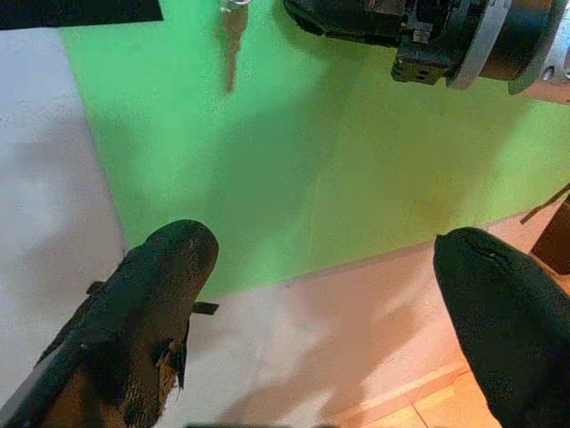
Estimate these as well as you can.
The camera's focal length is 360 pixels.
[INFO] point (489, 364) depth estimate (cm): 8
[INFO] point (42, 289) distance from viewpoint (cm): 27
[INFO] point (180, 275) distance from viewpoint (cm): 8
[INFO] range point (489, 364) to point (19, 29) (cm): 23
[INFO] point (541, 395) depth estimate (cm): 6
